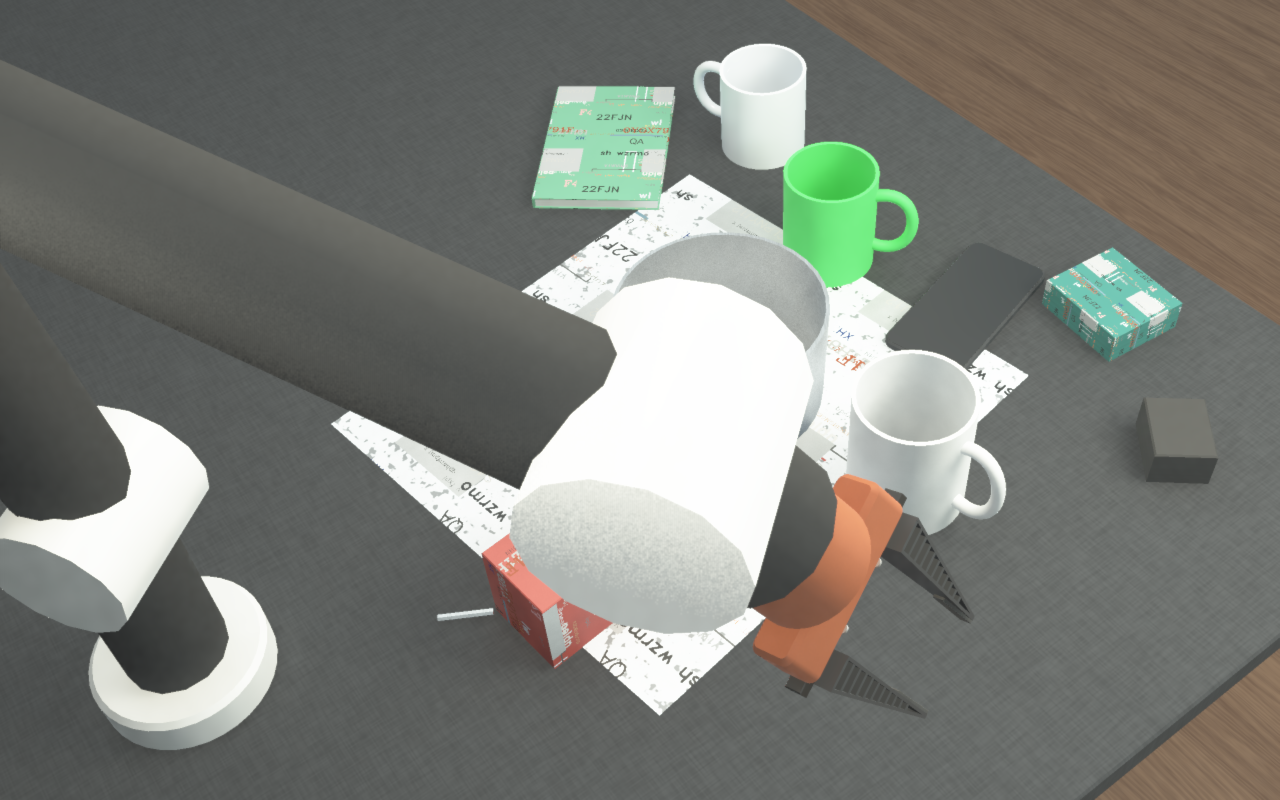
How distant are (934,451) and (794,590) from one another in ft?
1.333

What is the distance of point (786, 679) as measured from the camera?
956 millimetres

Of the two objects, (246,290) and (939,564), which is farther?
(939,564)

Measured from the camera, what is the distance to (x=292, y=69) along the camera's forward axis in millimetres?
1485

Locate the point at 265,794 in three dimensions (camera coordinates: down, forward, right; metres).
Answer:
(0.266, 0.926, -0.252)

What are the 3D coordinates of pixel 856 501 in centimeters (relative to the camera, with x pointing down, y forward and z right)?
(4.6, 61.9, 9.7)

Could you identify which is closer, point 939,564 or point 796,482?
point 796,482

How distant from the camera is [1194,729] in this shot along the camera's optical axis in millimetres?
1589

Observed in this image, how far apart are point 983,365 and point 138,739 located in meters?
0.706

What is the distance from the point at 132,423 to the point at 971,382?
1.853 feet

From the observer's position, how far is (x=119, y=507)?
0.816 m

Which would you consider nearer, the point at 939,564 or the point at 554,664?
the point at 939,564

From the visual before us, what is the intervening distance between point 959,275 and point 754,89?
29.6 cm

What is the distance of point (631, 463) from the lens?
482mm

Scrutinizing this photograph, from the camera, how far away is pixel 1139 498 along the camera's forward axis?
3.401 feet

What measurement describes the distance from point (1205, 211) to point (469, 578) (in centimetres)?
158.0

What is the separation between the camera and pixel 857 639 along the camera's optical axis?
97.3 centimetres

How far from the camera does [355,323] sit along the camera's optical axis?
1.719 feet

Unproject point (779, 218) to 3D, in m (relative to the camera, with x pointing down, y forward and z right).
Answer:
(-0.168, 1.272, 0.129)

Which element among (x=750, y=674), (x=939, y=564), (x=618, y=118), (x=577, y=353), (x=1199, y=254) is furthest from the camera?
(x=1199, y=254)

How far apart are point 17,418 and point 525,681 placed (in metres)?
0.390

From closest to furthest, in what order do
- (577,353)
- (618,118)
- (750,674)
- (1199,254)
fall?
1. (577,353)
2. (750,674)
3. (618,118)
4. (1199,254)

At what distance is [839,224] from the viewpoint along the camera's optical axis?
1153 mm
